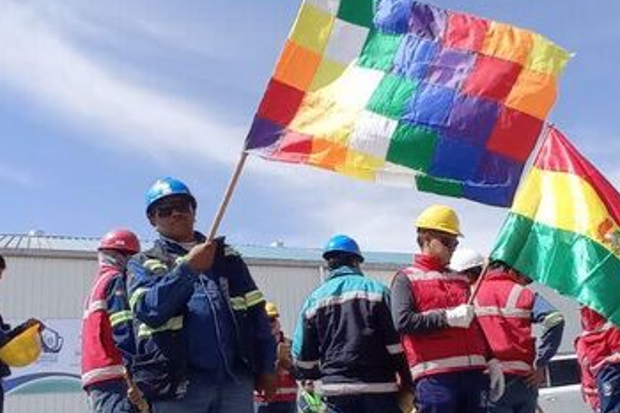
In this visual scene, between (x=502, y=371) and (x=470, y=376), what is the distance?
842mm

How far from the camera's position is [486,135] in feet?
15.4

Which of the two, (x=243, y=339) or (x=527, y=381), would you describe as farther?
(x=527, y=381)

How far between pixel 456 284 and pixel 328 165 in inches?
50.8

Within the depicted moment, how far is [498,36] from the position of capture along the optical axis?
4809 mm

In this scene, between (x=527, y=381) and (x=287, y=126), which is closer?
(x=287, y=126)

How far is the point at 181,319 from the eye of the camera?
3732 mm

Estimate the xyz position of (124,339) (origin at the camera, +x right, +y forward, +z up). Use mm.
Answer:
(-1024, 3981, -735)

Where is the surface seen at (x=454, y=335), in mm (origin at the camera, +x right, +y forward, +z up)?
(939, 4735, -842)

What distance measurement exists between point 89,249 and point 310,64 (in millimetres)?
17129

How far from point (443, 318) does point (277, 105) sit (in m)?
1.68

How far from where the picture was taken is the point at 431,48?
4.83m

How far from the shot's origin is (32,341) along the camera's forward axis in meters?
4.91

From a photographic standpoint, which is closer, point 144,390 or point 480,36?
point 144,390

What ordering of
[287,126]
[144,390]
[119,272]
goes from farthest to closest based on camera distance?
1. [119,272]
2. [287,126]
3. [144,390]

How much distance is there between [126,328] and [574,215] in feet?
9.21

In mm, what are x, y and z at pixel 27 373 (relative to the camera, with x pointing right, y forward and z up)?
(-7010, 17744, -4126)

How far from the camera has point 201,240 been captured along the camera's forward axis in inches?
165

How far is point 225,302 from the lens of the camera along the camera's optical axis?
12.7ft

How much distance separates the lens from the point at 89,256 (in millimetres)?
18823

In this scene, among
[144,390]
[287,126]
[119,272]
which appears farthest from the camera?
[119,272]

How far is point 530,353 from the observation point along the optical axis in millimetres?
5689

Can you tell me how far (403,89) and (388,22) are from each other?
1.56 ft
